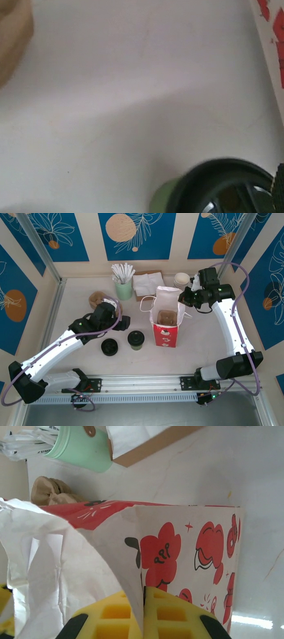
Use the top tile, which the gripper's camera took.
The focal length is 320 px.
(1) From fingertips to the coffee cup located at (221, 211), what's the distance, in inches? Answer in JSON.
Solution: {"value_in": 5.1}
